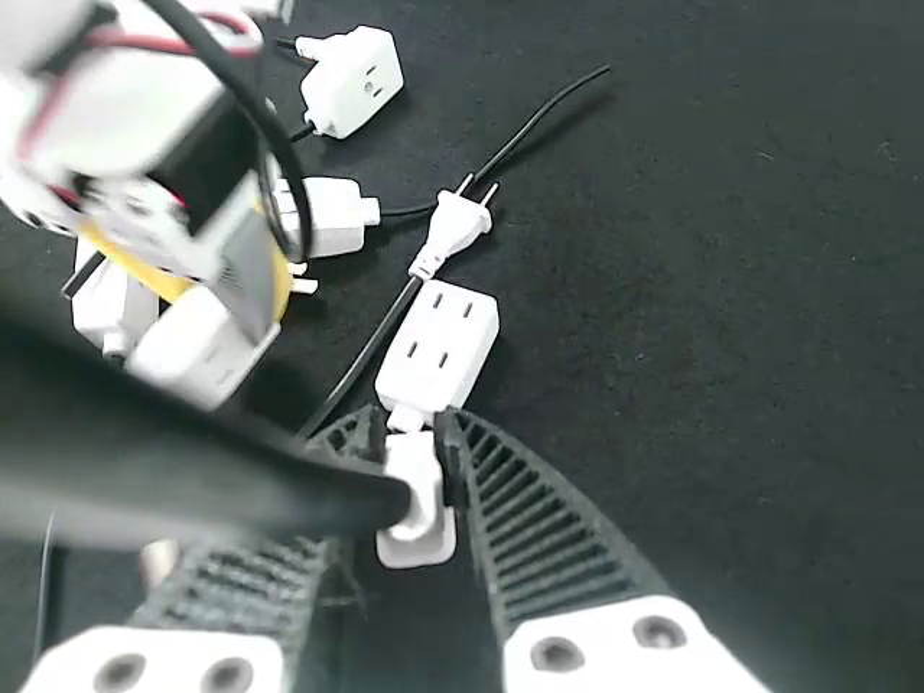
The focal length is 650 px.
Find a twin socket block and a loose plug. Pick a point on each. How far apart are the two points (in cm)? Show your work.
Twin socket block: at (441, 342), depth ≈ 22.8 cm
Loose plug: at (455, 223), depth ≈ 26.5 cm
Offset in the image plane ≈ 4.9 cm
Depth offset = 26.5 - 22.8 = 3.7 cm
Total distance = √(offset in the image plane² + depth offset²) = √(4.9² + 3.7²) = 6.1 cm
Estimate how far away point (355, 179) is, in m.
0.297
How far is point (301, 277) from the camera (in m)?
0.271
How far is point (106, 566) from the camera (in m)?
0.220
